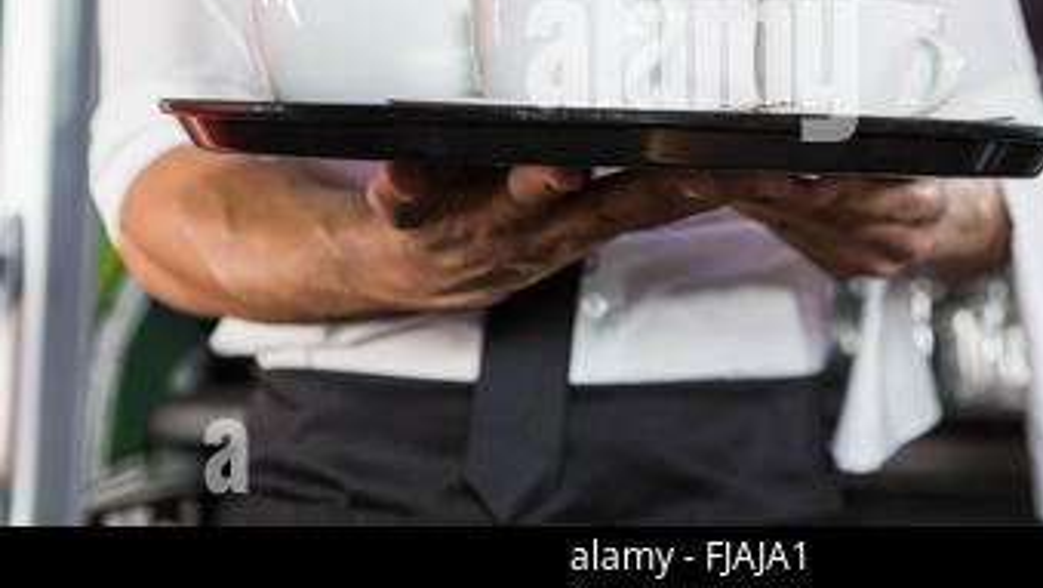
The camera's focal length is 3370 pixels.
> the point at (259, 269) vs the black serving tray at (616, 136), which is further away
The point at (259, 269)
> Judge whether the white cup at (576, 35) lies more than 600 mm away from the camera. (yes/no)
Yes
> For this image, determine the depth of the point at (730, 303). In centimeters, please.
189.9 cm
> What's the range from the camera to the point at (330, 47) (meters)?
1.527 m
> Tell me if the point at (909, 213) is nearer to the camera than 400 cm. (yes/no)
Yes
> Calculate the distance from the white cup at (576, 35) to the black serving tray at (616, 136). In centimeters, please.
8.7 cm
